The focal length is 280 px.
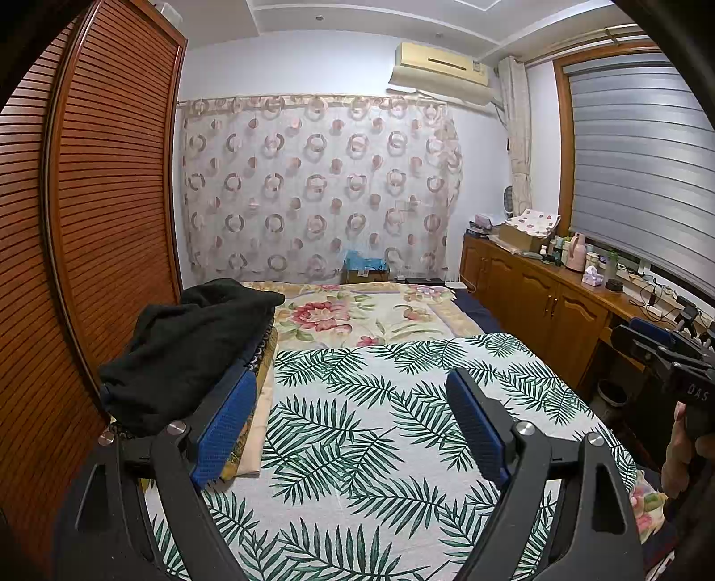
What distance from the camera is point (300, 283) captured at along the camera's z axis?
2.290 m

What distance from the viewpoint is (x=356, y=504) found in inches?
9.40

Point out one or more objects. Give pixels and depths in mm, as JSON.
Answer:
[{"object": "palm-leaf printed bedspread", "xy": [380, 425], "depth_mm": 352}]

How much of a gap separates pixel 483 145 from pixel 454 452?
8.324 feet

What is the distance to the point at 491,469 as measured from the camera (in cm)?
6.4

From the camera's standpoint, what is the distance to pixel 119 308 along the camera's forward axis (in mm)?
719

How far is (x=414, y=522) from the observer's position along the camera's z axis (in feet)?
0.706

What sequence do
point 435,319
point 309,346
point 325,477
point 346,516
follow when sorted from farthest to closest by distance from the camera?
1. point 435,319
2. point 309,346
3. point 325,477
4. point 346,516

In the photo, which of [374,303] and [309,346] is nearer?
[309,346]

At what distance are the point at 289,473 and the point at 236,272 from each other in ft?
7.087

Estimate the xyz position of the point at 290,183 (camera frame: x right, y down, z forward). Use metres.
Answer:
(-0.466, -0.920, 1.977)

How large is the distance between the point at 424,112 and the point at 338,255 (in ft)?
4.746

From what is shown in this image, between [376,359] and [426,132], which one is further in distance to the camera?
[426,132]

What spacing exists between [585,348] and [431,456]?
137.6cm

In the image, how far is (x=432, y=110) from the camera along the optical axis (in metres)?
1.833

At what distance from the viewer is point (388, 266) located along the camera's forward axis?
2301 mm

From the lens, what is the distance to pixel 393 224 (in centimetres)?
219.3

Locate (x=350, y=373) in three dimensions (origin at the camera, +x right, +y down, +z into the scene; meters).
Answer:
(0.000, 0.122, 0.457)
